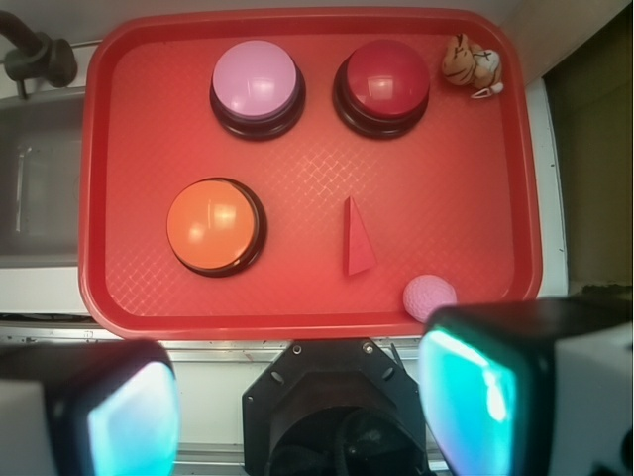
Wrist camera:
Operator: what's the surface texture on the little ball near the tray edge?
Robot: small dimples, like a golf ball
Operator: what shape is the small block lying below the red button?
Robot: It's a narrow triangular wedge.
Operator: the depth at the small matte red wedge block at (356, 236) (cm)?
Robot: 28
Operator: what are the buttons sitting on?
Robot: a red plastic tray
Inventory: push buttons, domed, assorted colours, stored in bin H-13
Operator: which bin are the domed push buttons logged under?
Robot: bin H-13
